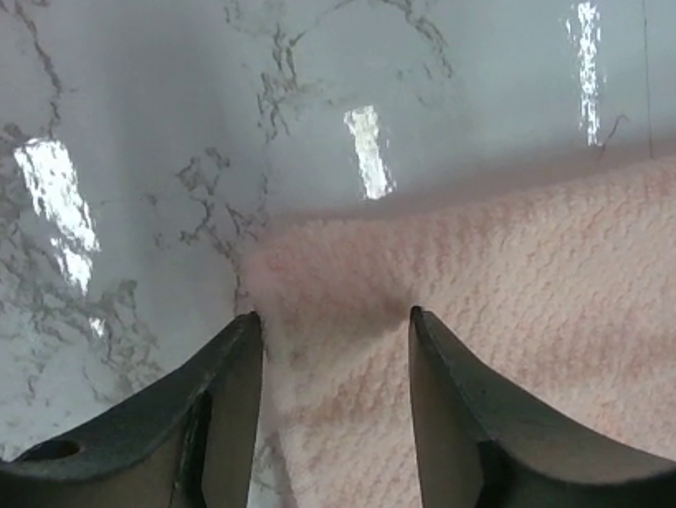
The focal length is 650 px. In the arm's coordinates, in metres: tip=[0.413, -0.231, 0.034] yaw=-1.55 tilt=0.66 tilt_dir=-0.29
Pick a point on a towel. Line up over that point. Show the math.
Towel: at (670, 301)
Going straight down, the gripper lands at: (315, 299)
Gap right in the picture ≈ 0.111 m
Gap up in the picture ≈ -0.011 m
Picture right, in the arm's axes = (cos(yaw), sin(yaw)) = (cos(-1.55), sin(-1.55)) = (0.021, -1.000)
Picture up, in the arm's axes = (-sin(yaw), cos(yaw)) = (1.000, 0.021)
Move = gap right × picture right + gap up × picture up = 0.111 × (0.021, -1.000) + (-0.011) × (1.000, 0.021) = (-0.009, -0.111) m
Target = tip + move = (0.413, -0.231) + (-0.009, -0.111) = (0.404, -0.342) m
Distance to move = √((-0.009)² + (-0.111)²) = 0.111 m
Already lined up (within 0.02 m)? 0.111 ≥ 0.02, so no
